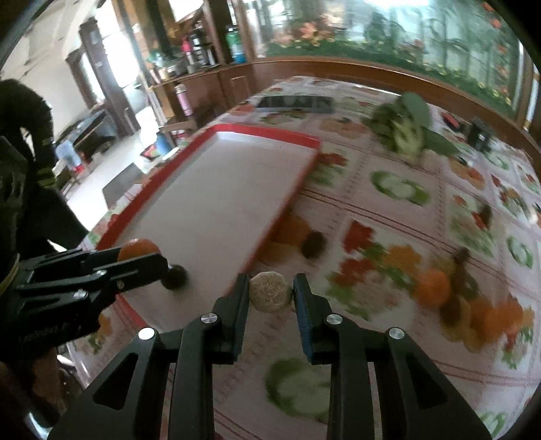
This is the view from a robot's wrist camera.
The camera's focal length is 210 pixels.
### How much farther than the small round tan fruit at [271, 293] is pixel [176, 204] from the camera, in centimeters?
15.5 centimeters

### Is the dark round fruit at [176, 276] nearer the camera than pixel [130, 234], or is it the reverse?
the dark round fruit at [176, 276]

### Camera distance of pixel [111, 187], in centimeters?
88.0 centimeters

